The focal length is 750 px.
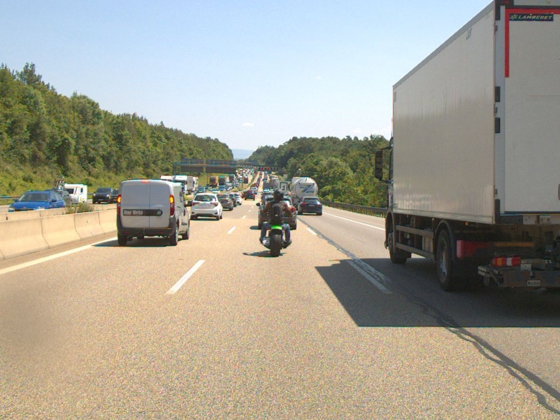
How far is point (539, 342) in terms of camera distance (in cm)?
814

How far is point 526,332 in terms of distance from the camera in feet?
28.6

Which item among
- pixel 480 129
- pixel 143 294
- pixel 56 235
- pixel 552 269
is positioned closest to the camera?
pixel 552 269

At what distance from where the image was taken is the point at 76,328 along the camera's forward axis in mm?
8652

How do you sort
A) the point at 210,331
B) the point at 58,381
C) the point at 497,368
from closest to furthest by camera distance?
the point at 58,381
the point at 497,368
the point at 210,331

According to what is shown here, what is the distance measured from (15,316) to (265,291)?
405cm

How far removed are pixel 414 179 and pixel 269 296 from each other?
15.5 feet

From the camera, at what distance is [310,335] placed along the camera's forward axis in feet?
27.2

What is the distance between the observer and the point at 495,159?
9606 mm

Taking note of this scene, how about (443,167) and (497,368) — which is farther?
(443,167)

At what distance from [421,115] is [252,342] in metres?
7.51

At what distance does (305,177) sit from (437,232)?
213ft

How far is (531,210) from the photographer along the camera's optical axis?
902cm

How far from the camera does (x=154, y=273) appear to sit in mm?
14736

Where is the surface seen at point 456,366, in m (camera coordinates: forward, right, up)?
(6.80, 1.60, -1.35)

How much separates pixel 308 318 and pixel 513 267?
2617 mm

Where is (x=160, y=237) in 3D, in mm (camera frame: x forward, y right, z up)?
(21737, -3443, -769)

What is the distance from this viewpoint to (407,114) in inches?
609

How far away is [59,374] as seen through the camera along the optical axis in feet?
21.2

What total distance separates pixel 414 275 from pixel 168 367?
28.8 feet

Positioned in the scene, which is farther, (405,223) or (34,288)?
(405,223)

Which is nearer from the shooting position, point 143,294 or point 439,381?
point 439,381

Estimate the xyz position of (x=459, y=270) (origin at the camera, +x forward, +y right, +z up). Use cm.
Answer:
(1183, 285, -92)
